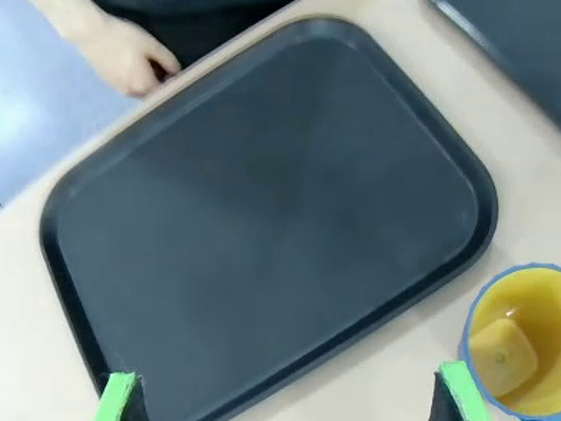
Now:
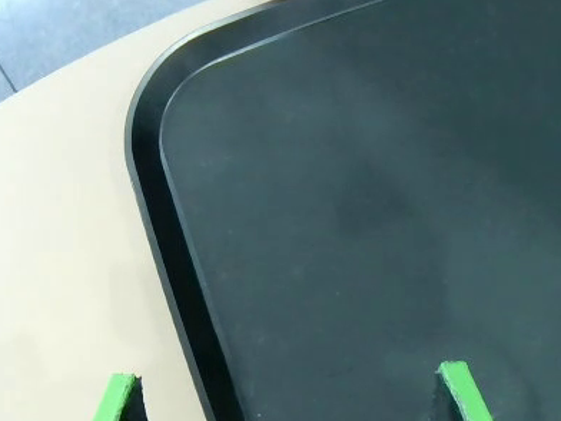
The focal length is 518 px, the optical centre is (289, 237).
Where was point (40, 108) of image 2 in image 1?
[0, 229]
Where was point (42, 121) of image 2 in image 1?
[2, 236]
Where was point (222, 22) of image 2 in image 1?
[80, 163]
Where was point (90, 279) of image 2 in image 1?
[35, 317]
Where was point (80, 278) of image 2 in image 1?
[30, 317]
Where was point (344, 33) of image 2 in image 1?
[144, 152]
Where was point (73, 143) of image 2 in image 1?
[19, 246]
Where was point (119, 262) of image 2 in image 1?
[47, 305]
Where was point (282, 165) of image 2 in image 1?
[118, 235]
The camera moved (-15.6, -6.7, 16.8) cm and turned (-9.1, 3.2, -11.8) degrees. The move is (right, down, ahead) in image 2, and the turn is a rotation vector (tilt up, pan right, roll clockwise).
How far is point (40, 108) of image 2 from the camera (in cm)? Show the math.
Match in image 1: (0, 229)
Lens distortion: too large to triangulate
Estimated depth ≈ 26.8 cm
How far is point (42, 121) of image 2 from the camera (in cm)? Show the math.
Match in image 1: (2, 236)
Lens distortion: too large to triangulate
Estimated depth ≈ 26.6 cm
